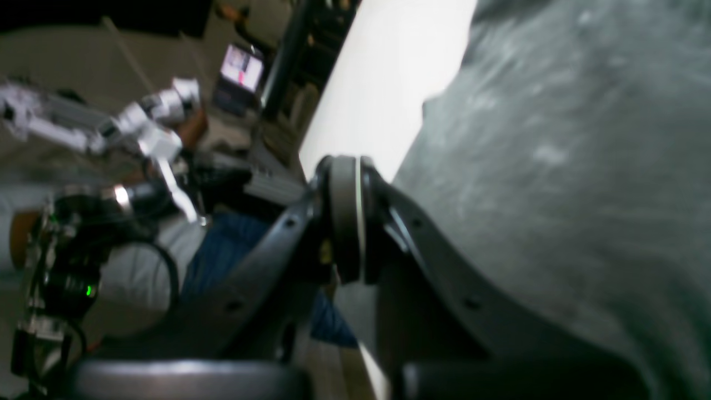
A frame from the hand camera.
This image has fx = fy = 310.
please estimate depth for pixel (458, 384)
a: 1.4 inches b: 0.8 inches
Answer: a: 1.4 inches
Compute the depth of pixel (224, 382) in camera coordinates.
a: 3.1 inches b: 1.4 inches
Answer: b: 1.4 inches
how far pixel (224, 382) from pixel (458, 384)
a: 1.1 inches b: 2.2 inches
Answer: a: 1.1 inches
